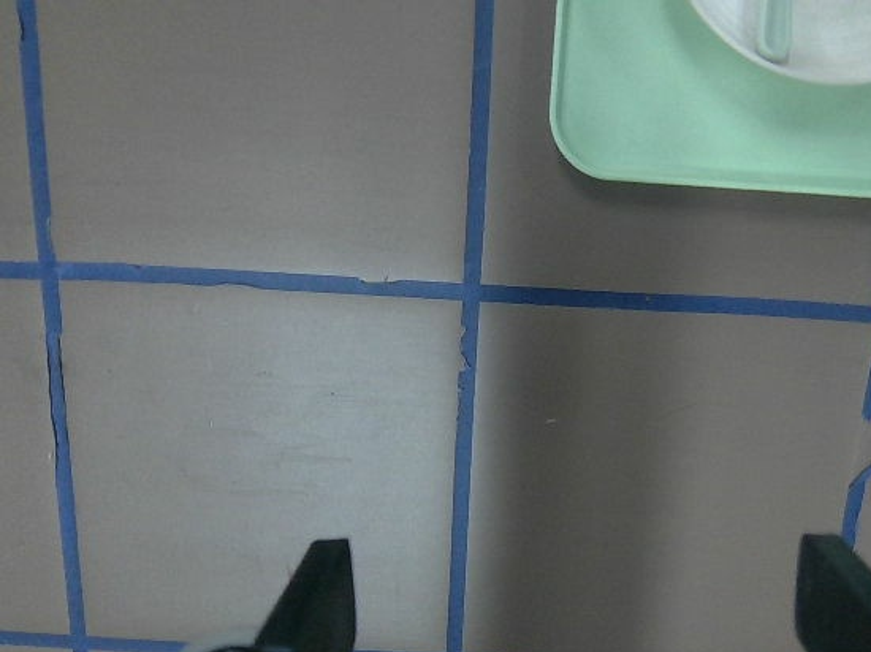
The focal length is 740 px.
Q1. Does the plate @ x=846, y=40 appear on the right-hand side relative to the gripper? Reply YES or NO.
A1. YES

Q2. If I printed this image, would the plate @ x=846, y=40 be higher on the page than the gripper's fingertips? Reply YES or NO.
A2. YES

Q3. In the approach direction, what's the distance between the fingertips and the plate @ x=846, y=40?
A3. 0.272 meters

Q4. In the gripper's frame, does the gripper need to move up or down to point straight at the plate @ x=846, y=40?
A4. up

